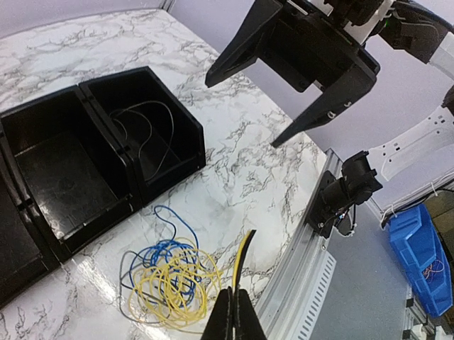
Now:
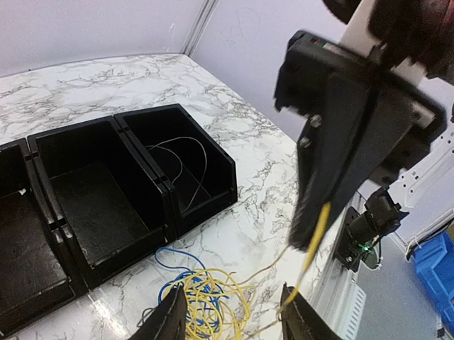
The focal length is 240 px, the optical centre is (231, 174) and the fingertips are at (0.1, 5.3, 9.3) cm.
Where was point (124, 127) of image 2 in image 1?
[89, 95]
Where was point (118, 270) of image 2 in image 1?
[86, 242]
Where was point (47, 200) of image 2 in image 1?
[14, 181]
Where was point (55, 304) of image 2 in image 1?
[31, 280]
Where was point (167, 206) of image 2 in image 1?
[131, 176]
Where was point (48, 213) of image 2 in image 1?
[15, 193]
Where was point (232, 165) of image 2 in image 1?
[199, 130]
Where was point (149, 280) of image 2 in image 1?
[118, 248]
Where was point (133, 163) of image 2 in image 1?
[97, 134]
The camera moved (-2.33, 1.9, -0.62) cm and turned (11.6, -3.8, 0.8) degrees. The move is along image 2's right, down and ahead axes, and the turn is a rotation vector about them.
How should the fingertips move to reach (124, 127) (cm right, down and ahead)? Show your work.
Match in image 1: (89, 95)
Lens distortion: too large to triangulate
Estimated depth ~ 28.3 cm
Right of the camera ~ -13.7 cm
Down from the camera ~ -6.1 cm
Offset = (right, down, depth) - fingertips = (-13.7, -6.1, 28.3) - (0.1, 5.3, 9.3) = (-13.8, -11.4, 19.0) cm
Would closing now pinch that exact spot? no
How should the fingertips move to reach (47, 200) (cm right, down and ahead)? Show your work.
Match in image 1: (14, 181)
Lens distortion: too large to triangulate
Estimated depth ~ 17.7 cm
Right of the camera ~ -17.1 cm
Down from the camera ~ 2.4 cm
Offset = (right, down, depth) - fingertips = (-17.1, 2.4, 17.7) - (0.1, 5.3, 9.3) = (-17.2, -2.9, 8.4) cm
Would closing now pinch that exact spot? no
